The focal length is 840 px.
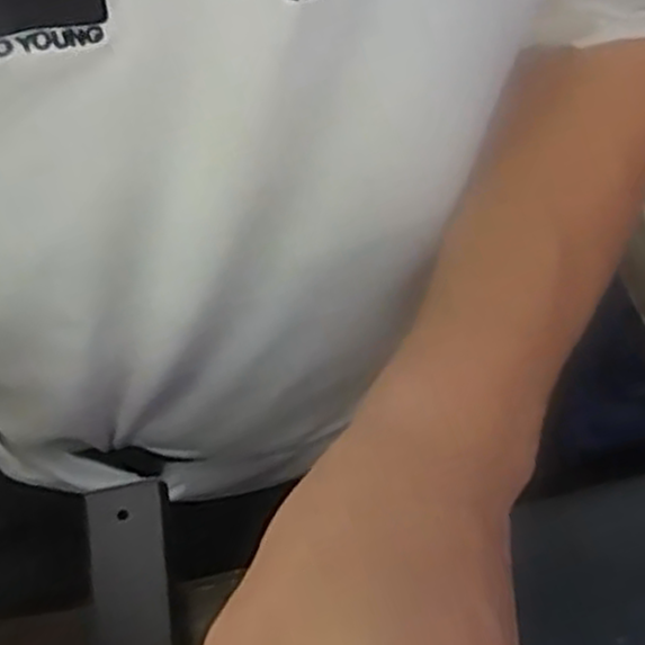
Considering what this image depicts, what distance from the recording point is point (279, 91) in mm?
255

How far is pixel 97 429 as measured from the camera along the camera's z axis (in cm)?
41.1

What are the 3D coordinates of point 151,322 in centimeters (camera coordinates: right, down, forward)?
(-6.4, 0.0, 33.4)

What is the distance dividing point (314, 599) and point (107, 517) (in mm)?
151

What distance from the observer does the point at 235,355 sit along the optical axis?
0.366 metres

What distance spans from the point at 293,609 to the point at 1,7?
6.28 inches

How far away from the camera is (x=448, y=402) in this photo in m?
0.216

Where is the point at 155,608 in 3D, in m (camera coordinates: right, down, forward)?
(-0.057, 0.100, 0.305)

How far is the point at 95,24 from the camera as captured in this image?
228 mm

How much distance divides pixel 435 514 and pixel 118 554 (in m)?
0.160

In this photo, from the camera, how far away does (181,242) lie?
0.991 feet

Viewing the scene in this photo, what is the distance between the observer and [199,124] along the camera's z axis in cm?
26.2

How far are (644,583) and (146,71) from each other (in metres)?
0.259

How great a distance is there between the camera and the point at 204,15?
23.2 centimetres

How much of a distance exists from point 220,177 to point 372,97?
2.26 inches

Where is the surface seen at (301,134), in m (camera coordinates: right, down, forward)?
(-0.006, -0.060, 0.270)

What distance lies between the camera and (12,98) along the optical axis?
0.237m
